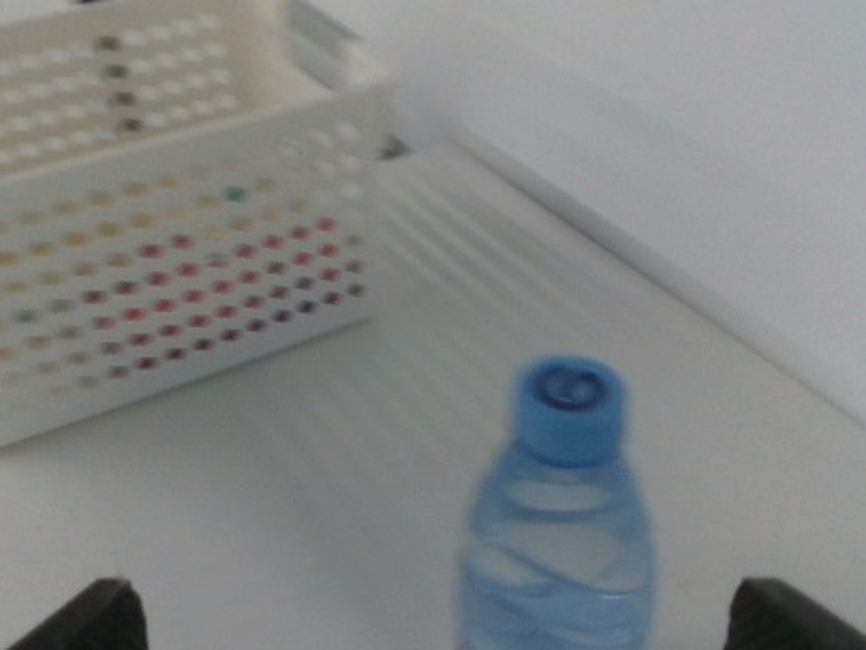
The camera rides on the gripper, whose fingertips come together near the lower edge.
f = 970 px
How far off are the gripper fingertips from the bottle?
Answer:
about 0.189 m
How far off are the gripper fingertips from the white perforated dustbin?
Answer:
about 0.355 m
